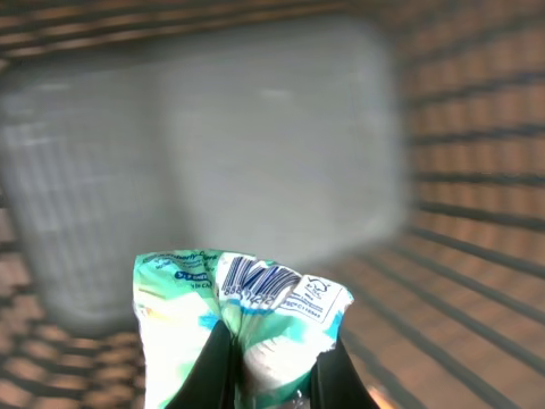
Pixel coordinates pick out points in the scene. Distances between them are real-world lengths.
Input: Give me the direct distance from the spot at (176,89) to the spot at (283,243).
Output: 16.8 centimetres
Input: Can you tell how far the spot at (76,366) is from the camera?
Output: 26.4 centimetres
Input: The spot at (176,89): how much farther than the spot at (36,49)?
Output: 4.9 centimetres
Input: Depth of the spot at (51,159) from the viewer?
Output: 29.7 centimetres
Input: Depth reading at the spot at (288,48)?
Output: 33.0 centimetres
Input: What distance is there between the spot at (51,159) and the spot at (36,49)?
Output: 8.3 centimetres
Input: I'd like to know the distance between the spot at (492,278) and the spot at (288,48).
Output: 25.3 centimetres
